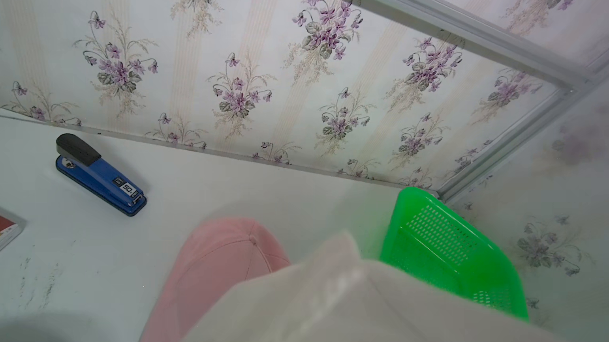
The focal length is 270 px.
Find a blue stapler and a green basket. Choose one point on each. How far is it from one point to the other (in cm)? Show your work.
Blue stapler: at (81, 164), depth ~ 40.3 cm
Green basket: at (434, 246), depth ~ 59.8 cm
Difference across the image ~ 67.2 cm
Depth difference = 59.8 - 40.3 = 19.5 cm
Total distance = sqrt(difference across the image**2 + depth difference**2) = sqrt(67.2**2 + 19.5**2) = 70.0 cm
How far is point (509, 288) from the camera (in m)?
0.500
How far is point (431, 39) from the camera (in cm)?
49.0
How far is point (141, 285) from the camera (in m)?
0.372
